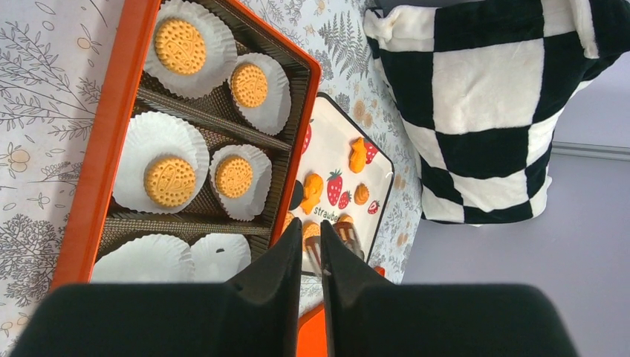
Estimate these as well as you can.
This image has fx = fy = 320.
> How far is the spot at pixel [393, 39] from the spot at pixel [33, 309], in mm?
The straight-line distance between the spot at pixel [393, 39] and the spot at pixel [33, 309] is 593 millimeters.
> How far is the spot at pixel [450, 244] from the spot at pixel [498, 53], in mm?
The straight-line distance between the spot at pixel [450, 244] and the spot at pixel [498, 53] is 636 millimeters.
> How far is the spot at pixel [399, 262] from the spot at pixel [298, 262], in mm?
The straight-line distance between the spot at pixel [399, 262] and the spot at pixel [298, 262] is 831 millimeters.
> Check whether the distance from the camera to the spot at pixel [393, 39] exceeds 390 millimeters.
Yes
> how far away is the spot at pixel [450, 244] from the camera in this shot
Report lengths in mm.
The spot at pixel [450, 244] has a depth from the camera of 964 millimeters.
> From the camera, how far is the spot at pixel [298, 262], in mm?
From where the picture was taken, the spot at pixel [298, 262] is about 121 millimeters away.
> Of the spot at pixel [498, 53] and the spot at pixel [33, 309], which is a longer way from the camera?
Of the spot at pixel [498, 53] and the spot at pixel [33, 309], the one sitting further away is the spot at pixel [498, 53].
> What's the z-distance of the spot at pixel [608, 32] from the camera, in mm?
In camera coordinates, the spot at pixel [608, 32] has a depth of 410 millimeters.
